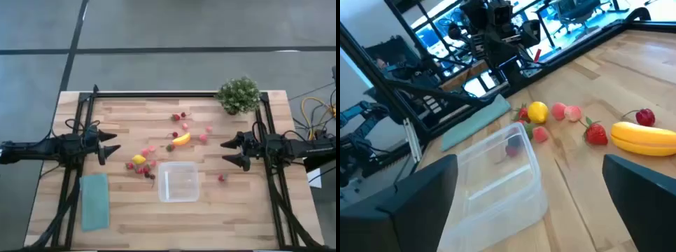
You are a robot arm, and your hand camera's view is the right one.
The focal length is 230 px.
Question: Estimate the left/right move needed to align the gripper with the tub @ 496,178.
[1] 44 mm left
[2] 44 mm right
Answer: [1] 44 mm left

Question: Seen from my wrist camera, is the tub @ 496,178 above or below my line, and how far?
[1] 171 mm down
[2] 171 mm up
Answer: [1] 171 mm down

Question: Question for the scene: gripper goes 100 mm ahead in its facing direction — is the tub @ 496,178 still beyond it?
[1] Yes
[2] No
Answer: [1] Yes

